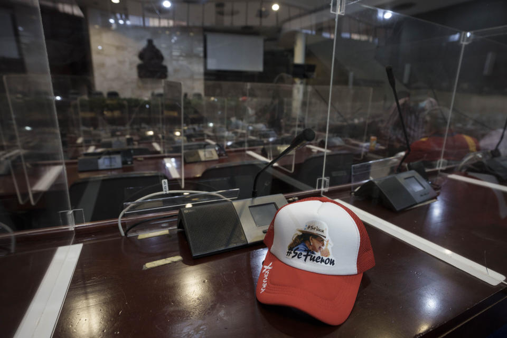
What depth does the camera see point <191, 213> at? ~66.7 centimetres
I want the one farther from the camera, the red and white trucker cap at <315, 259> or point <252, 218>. point <252, 218>
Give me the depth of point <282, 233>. ~56.3 centimetres
